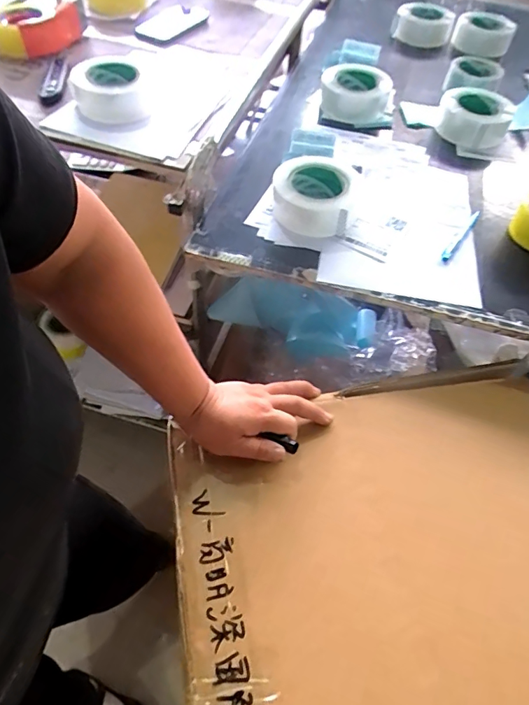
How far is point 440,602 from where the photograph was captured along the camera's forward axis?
0.444 meters

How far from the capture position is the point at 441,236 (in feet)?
2.179

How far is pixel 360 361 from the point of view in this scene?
1.151m

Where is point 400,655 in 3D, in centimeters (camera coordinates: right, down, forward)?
(12.1, 27.1, 41.4)

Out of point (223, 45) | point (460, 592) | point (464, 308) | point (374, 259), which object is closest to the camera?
point (460, 592)

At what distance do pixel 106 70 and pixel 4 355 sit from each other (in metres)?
0.762

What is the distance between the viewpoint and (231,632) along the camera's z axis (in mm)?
407

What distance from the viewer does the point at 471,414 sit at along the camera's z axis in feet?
1.839

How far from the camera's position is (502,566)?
462mm

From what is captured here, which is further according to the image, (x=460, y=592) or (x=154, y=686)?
(x=154, y=686)

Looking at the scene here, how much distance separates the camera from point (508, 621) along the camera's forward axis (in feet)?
1.433

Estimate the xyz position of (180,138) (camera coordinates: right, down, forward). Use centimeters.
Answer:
(-16.3, -41.3, 89.7)

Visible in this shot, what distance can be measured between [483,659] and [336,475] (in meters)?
0.206

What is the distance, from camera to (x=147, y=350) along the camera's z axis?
448 millimetres

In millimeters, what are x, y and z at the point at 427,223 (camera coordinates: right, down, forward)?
(239, -190, 682)

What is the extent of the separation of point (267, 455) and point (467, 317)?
313 millimetres

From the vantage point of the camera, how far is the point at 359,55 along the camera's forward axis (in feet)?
3.213

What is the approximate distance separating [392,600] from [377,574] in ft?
0.083

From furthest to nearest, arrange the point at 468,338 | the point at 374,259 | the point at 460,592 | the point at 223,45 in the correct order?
the point at 468,338 > the point at 223,45 > the point at 374,259 > the point at 460,592

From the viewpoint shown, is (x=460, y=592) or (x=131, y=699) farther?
(x=131, y=699)

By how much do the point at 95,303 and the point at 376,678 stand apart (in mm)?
410

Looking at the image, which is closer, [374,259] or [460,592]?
[460,592]

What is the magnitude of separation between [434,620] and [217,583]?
0.674ft
